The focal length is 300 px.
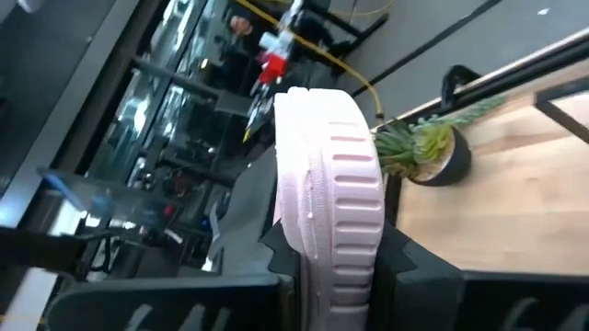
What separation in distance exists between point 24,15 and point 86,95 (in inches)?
36.57

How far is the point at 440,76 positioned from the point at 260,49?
4.780 ft

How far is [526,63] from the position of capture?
40.8 centimetres

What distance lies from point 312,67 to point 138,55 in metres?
2.064

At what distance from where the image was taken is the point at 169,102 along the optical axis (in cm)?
361.0

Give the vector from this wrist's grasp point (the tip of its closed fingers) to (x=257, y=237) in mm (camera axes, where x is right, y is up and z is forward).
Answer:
(-127, -171, 686)

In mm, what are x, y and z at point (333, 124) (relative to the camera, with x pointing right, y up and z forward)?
(8, 11, 77)

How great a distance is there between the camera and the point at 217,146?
12.376 ft

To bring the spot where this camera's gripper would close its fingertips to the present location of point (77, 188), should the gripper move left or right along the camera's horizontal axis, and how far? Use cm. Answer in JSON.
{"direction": "left", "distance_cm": 60.4}

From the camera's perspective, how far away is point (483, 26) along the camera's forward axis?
170.9cm

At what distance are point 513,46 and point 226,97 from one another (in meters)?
2.808

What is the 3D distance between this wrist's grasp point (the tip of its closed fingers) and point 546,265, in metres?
0.338

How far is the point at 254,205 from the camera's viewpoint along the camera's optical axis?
92.2cm

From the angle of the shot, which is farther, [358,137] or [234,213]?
[234,213]

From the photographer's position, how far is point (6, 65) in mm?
2795

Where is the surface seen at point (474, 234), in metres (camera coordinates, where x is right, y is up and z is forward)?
(0.235, -0.093, 0.402)

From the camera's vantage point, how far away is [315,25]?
3228 millimetres

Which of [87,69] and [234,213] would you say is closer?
[234,213]

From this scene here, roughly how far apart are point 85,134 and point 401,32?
324.8cm

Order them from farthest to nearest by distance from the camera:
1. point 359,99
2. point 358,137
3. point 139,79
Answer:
point 139,79 → point 359,99 → point 358,137

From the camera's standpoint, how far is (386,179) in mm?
591

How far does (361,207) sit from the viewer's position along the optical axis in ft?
0.218

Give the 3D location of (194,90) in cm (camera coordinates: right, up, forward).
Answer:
(-133.1, 95.0, 371.9)

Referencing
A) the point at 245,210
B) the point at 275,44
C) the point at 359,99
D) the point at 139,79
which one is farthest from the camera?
the point at 139,79

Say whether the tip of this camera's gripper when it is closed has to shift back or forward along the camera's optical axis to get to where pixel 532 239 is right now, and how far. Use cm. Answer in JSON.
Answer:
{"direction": "forward", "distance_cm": 22.8}

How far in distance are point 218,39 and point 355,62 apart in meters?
1.886

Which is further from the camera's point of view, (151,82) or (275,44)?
(151,82)
